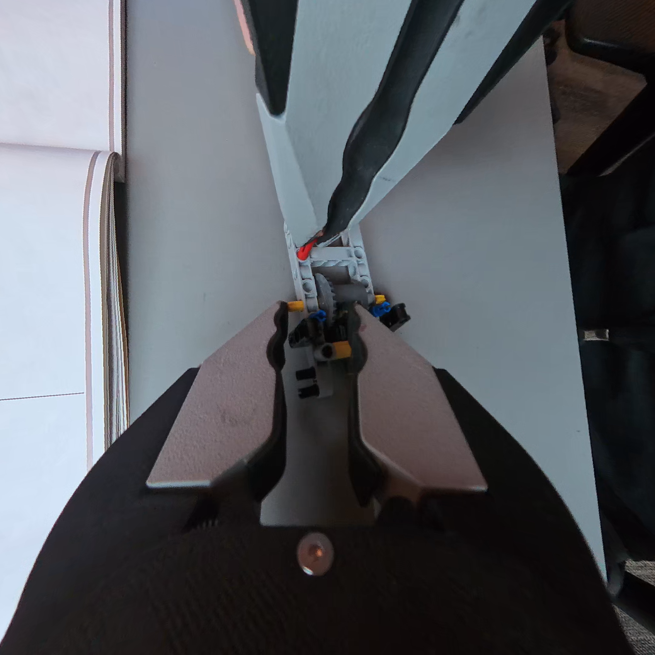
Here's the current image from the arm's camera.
How far apart are the point at column 75, row 330 and the point at column 3, row 517 in real space, point to point? Use centimeters.
7.6
What's the z-distance of the point at column 355, row 444 from the camera? Use centimeters.
7.4
Which of the point at column 628, row 305 and the point at column 304, row 366 is at the front, depth-wise?
point at column 304, row 366
Let me know the depth of the point at column 49, row 304. Use centimeters.
13.0
I need the actual distance from the point at column 49, row 304 to the point at column 628, row 305, not the on-screen one. Use centimeters.
32.4
What is the direct line distance between the point at column 304, row 366 and the point at column 528, row 67? Use centimeters.
27.8
Range to the point at column 528, row 67? Use centimeters.
24.0
